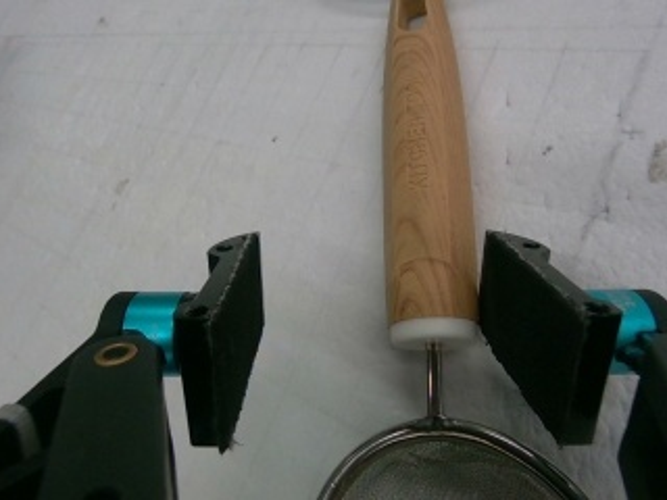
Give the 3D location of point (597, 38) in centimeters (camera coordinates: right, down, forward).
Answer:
(7.3, -5.8, 12.5)

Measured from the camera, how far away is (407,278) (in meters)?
0.106

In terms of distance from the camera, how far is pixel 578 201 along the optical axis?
112 mm

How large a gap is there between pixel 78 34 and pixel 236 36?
0.154 meters

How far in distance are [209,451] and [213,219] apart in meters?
0.080

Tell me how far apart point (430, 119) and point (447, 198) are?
2.4 centimetres

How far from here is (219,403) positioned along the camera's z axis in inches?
2.74

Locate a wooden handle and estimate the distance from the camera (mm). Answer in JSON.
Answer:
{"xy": [426, 157], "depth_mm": 116}

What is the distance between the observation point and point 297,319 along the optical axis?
0.450ft

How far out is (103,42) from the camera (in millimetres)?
267

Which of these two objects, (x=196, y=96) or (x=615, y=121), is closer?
(x=615, y=121)

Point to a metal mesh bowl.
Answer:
(451, 469)

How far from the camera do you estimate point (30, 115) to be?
280 millimetres

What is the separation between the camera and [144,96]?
223 mm

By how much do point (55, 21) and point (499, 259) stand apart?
36.4 centimetres

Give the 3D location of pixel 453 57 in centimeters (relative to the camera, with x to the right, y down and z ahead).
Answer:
(3.6, -5.8, 13.6)

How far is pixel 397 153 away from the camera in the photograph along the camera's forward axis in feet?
0.399

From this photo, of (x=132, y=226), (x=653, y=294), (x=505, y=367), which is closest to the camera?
(x=653, y=294)

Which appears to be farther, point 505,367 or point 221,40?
point 221,40
